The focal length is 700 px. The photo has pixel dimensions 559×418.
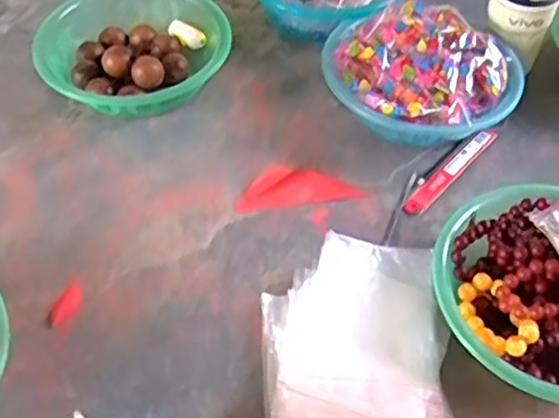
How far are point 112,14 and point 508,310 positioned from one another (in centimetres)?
69.2

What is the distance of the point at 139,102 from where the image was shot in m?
0.844

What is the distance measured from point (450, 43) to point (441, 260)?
29.4 centimetres

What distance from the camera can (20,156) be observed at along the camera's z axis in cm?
83.6

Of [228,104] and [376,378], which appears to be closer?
[376,378]

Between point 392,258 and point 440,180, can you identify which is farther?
point 440,180

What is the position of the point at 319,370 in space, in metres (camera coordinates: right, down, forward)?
(0.036, 0.144, 0.620)

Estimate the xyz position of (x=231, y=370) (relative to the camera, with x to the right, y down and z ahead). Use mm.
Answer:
(-45, 152, 661)

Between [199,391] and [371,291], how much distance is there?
0.190 m

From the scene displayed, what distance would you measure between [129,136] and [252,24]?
0.277 meters

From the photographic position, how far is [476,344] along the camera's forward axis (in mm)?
615

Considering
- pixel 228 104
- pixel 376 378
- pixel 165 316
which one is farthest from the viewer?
pixel 228 104

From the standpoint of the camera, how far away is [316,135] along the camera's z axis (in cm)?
86.9

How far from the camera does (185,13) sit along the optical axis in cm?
94.1

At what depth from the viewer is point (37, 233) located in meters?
0.768

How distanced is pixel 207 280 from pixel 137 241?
102 mm

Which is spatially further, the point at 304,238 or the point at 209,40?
the point at 209,40

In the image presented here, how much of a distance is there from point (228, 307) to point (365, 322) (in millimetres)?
138

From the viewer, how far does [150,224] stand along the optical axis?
0.784 meters

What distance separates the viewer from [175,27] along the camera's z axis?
3.098 ft

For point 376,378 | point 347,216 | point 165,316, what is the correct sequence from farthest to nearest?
point 347,216
point 165,316
point 376,378

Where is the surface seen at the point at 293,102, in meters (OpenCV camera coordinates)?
(0.018, -0.140, 0.911)

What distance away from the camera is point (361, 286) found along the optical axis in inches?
27.13
